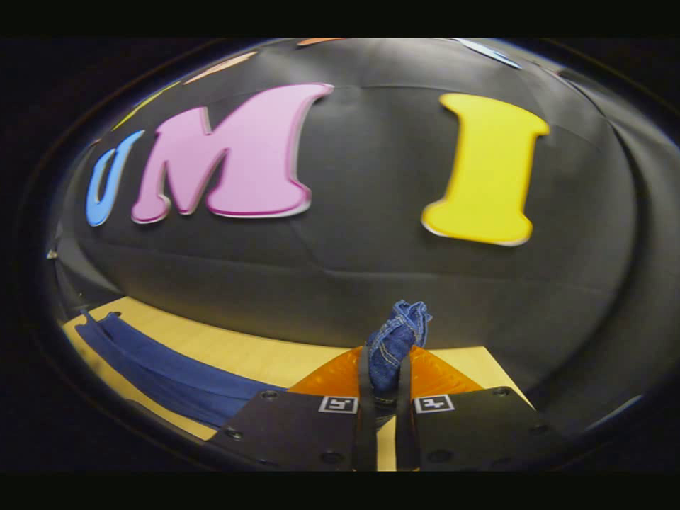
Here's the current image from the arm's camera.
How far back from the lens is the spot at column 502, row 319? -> 39.3 centimeters
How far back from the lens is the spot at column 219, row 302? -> 48.6 centimeters
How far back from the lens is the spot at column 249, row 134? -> 28.3 centimeters
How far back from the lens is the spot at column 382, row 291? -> 38.8 centimeters
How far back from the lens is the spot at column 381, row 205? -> 31.2 centimeters
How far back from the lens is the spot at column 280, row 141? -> 28.6 centimeters
